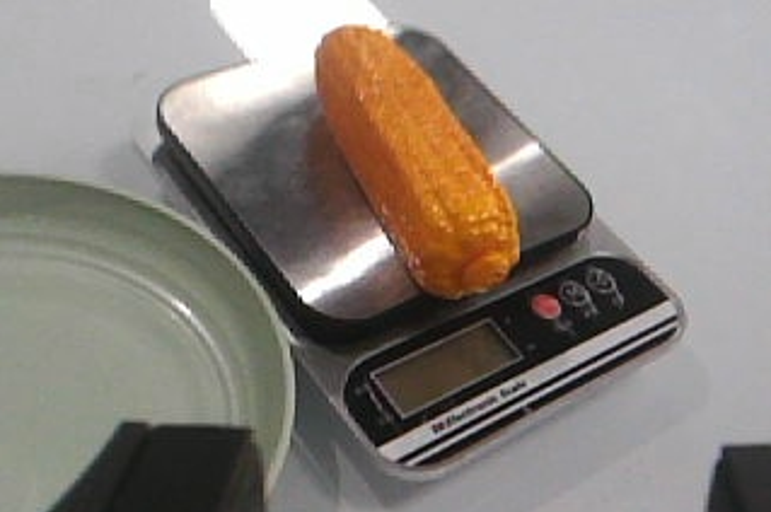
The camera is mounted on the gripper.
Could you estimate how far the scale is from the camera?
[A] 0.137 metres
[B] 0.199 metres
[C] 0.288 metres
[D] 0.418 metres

D

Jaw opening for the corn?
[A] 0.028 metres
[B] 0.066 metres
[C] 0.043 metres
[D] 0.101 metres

C

